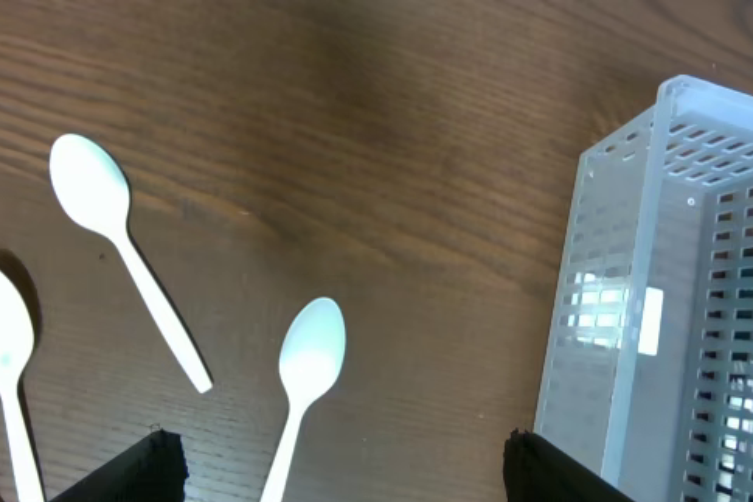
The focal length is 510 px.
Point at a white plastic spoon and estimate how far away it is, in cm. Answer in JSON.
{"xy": [84, 173], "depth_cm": 28.9}
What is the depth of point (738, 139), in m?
0.290
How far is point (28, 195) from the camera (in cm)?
28.6
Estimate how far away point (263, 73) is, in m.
0.314
